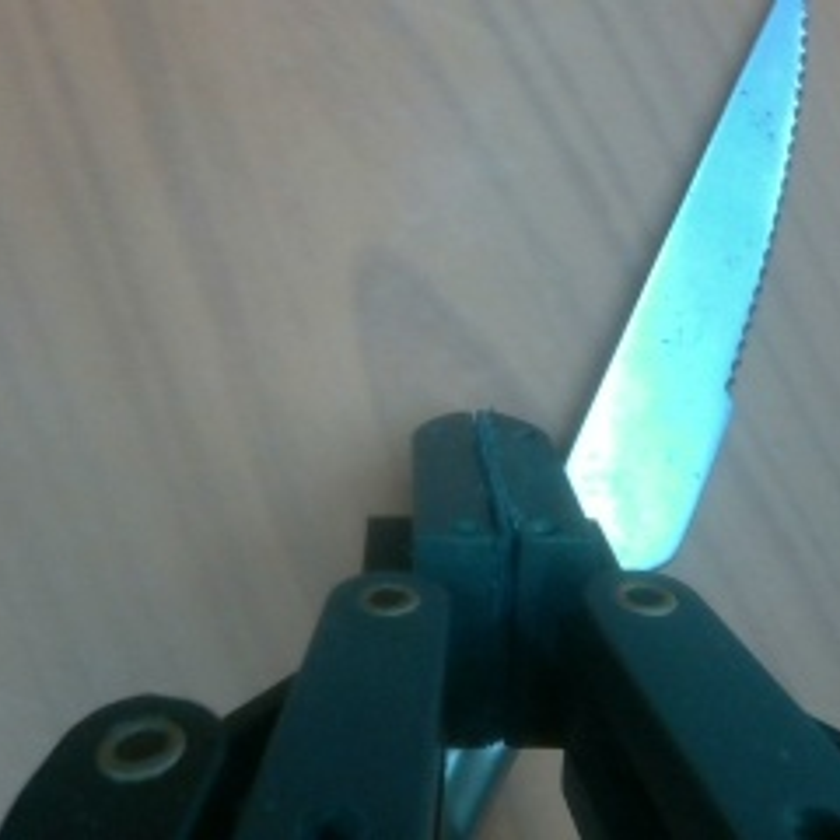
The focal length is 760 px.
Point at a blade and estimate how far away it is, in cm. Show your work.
Pixel: (649, 435)
Edges: (656, 261), (754, 299)
Apparent size = √((754 − 656)² + (299 − 261)²) = 105 px
Actual size ≈ 1.6 cm
Depth = focal length × actual size / apparent size = 760 × 1.6 / 105 = 11.6 cm
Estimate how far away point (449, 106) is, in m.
0.12
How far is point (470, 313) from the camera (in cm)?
11.5
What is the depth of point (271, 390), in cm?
11.3
